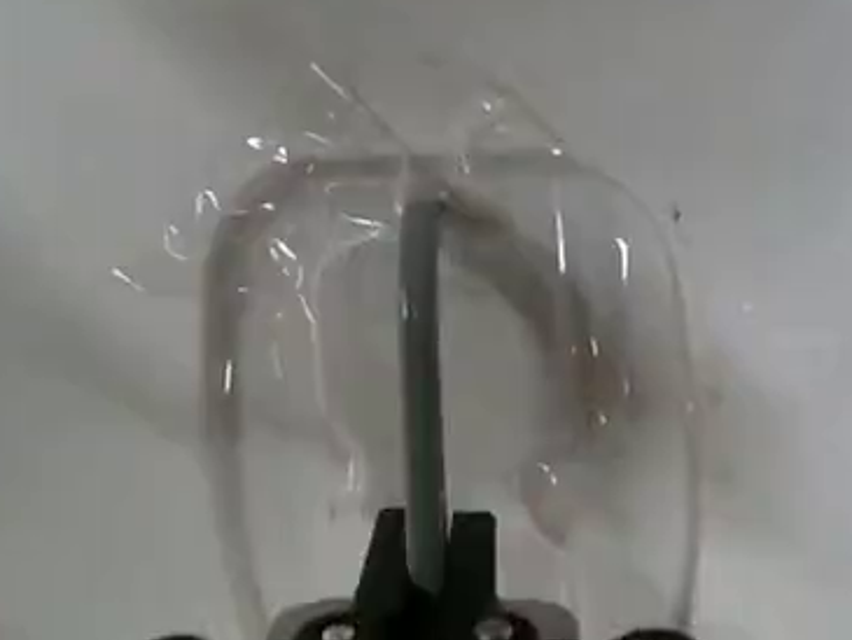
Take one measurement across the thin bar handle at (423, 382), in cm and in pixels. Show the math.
Real size ≈ 7.1 cm
Opposite edges: (422, 589), (425, 194)
Size in the image = √((425 − 422)² + (589 − 194)²) = 395 px
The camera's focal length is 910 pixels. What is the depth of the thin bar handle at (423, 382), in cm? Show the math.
Depth = focal length × real size / size in the image = 910 × 7.1 / 395 = 16.4 cm
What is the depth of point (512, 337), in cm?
17.5
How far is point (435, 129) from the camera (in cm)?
17.3
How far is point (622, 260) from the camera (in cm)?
17.2
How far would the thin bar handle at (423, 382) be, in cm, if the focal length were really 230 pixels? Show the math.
Depth = focal length × real size / size in the image = 230 × 7.1 / 395 = 4.1 cm
